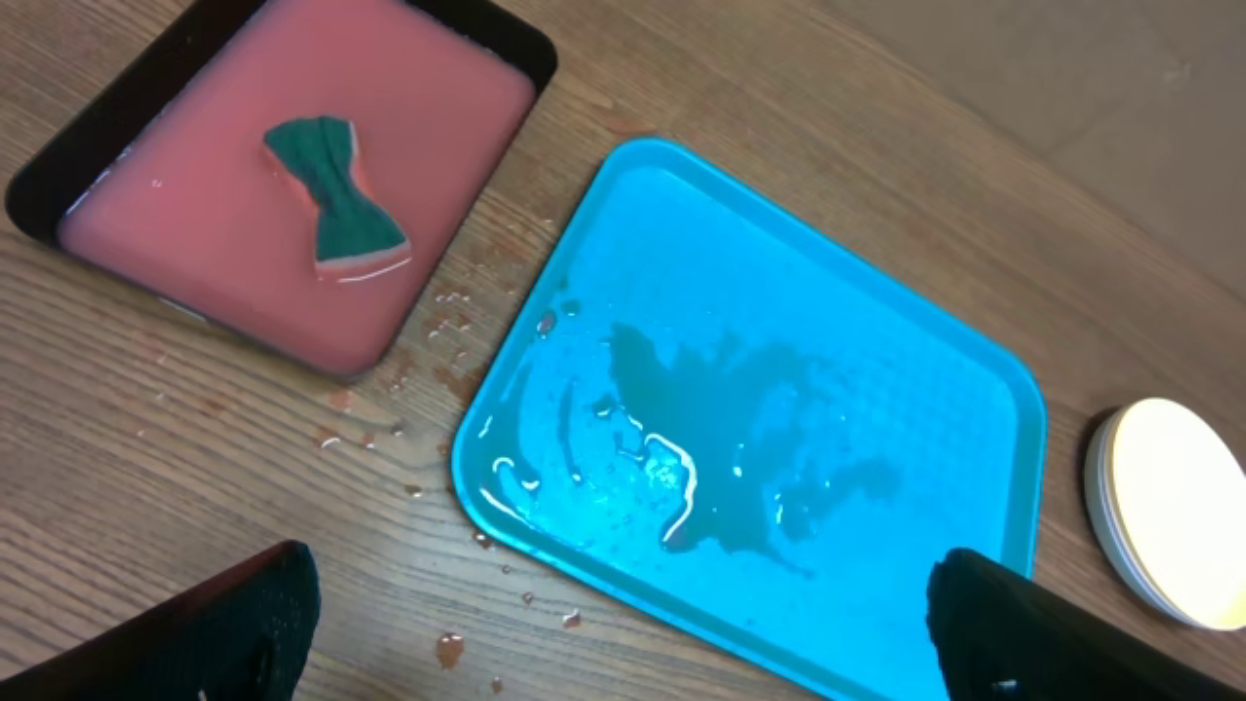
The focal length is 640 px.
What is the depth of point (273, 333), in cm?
34.1
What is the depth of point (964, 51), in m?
0.60
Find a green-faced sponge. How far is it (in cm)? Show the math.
Location: (314, 145)
Edges: (307, 119), (370, 277)
Size in the image = √((370 - 307)² + (277 - 119)²) = 170 px
Real size ≈ 9.5 cm
Distance = focal length × real size / size in the image = 640 × 9.5 / 170 = 35.8 cm
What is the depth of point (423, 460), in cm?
35.7
